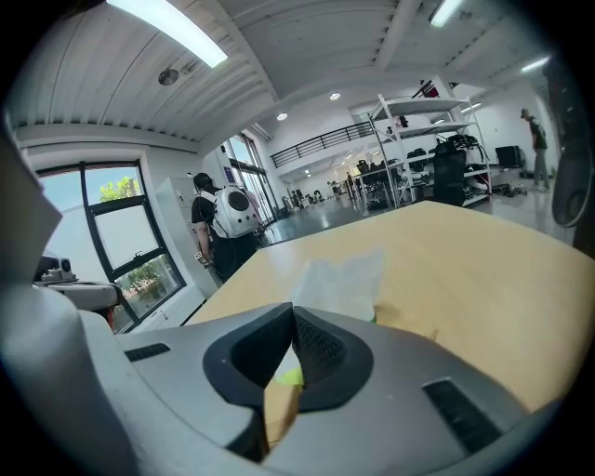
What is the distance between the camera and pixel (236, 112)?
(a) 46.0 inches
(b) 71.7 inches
(b) 71.7 inches
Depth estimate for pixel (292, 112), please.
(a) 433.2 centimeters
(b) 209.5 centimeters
(a) 433.2 centimeters
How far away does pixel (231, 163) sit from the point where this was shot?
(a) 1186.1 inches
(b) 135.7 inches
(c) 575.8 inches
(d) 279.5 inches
(b) 135.7 inches
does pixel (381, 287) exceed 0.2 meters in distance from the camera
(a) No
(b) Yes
(b) Yes
